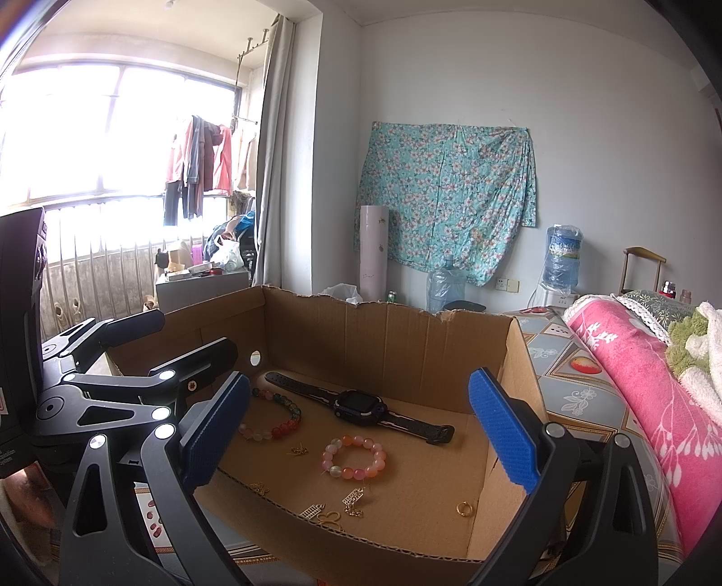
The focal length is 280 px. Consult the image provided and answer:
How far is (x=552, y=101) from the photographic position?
145.8 cm

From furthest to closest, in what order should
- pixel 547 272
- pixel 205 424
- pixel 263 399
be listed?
pixel 547 272, pixel 263 399, pixel 205 424

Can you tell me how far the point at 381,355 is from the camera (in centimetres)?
34.4

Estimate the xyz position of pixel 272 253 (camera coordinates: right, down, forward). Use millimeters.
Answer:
(-701, -396, 2180)

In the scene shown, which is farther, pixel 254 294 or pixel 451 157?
pixel 451 157

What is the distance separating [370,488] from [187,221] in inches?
117.55

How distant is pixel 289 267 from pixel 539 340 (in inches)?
79.73

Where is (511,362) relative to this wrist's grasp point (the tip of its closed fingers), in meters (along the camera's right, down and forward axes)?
(0.144, 0.021, 0.099)

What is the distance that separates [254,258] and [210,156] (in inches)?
42.23

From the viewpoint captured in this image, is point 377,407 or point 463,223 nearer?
point 377,407

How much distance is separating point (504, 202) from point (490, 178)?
0.228 meters

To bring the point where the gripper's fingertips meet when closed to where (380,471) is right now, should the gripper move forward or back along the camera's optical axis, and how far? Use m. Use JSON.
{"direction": "forward", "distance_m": 0.099}

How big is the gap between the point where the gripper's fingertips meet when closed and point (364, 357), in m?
0.229

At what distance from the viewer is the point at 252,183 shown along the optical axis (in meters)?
2.614

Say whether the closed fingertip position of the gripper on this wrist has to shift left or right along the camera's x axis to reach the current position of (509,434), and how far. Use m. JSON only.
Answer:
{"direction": "right", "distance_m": 0.050}

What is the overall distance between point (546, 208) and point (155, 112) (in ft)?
12.136

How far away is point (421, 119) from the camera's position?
210.7 cm

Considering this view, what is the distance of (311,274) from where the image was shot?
2176mm

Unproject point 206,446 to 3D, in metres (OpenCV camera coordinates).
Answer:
(-0.050, 0.048, 0.072)

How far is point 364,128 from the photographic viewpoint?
2.370 meters

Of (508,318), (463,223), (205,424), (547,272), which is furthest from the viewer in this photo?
(463,223)

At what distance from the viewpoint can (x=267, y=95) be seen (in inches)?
68.51

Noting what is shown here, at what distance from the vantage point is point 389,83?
6.944 feet

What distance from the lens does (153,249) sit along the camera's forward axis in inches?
82.61

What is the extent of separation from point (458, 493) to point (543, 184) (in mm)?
2404

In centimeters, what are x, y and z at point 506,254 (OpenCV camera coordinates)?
(125.9, -39.2, 208.2)
